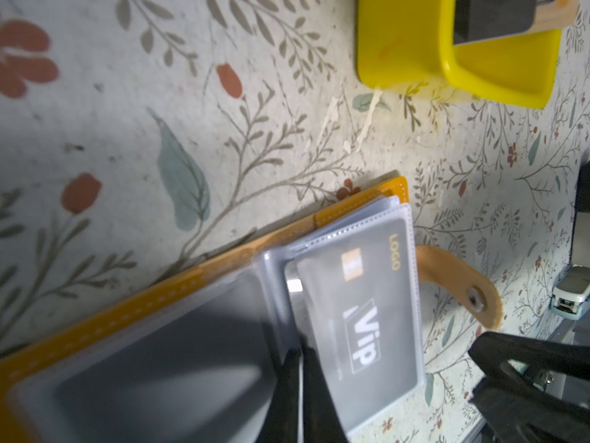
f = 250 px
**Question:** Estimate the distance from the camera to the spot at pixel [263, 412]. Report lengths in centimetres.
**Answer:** 9.1 centimetres

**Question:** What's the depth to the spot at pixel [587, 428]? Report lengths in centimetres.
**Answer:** 8.1 centimetres

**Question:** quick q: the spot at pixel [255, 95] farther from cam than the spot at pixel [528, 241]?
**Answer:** no

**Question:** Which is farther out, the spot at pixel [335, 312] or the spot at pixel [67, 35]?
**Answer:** the spot at pixel [335, 312]

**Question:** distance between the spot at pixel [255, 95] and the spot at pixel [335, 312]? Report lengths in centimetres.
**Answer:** 7.9 centimetres

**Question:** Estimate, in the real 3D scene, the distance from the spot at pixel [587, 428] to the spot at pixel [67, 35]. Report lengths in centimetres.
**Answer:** 18.4 centimetres

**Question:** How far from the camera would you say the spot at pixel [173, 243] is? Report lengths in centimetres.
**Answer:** 7.5 centimetres

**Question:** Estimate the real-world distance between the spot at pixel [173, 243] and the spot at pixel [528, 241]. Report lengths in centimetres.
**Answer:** 32.8 centimetres

